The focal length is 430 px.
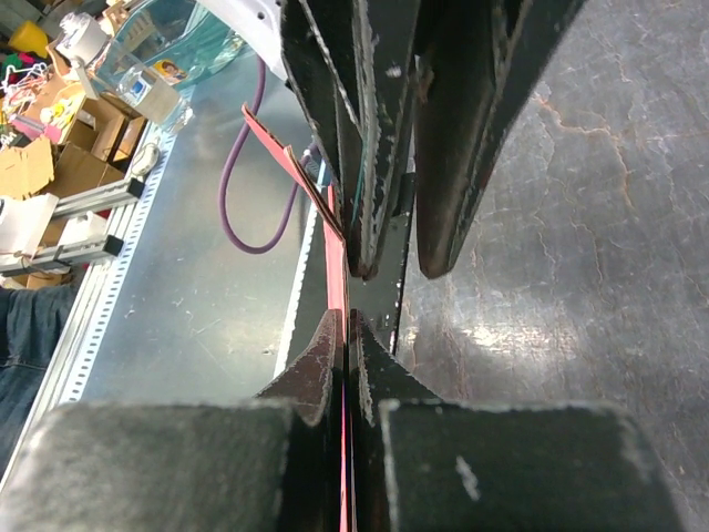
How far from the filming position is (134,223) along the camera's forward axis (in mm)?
706

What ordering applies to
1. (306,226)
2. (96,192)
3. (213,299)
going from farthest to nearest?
(96,192)
(213,299)
(306,226)

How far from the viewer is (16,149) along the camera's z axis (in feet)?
6.831

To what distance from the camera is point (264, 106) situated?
64.3 cm

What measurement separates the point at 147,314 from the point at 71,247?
274mm

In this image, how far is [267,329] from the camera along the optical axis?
46.5cm

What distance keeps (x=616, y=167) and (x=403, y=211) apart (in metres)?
0.185

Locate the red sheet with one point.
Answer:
[336,238]

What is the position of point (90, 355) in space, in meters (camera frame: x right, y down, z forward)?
(-0.378, 0.128, 0.619)

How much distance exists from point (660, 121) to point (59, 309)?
1.084 meters

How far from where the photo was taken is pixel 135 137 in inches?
95.32

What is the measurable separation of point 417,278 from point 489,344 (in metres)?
0.090

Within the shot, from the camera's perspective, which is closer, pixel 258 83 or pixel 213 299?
pixel 213 299

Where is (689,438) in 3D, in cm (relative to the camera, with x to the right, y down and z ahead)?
(2.5, 1.3, 3.2)

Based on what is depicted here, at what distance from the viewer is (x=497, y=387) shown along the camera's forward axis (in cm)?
32.5

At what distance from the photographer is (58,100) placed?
242.0 cm

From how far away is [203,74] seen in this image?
2.533ft

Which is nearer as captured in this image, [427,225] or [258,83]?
[427,225]
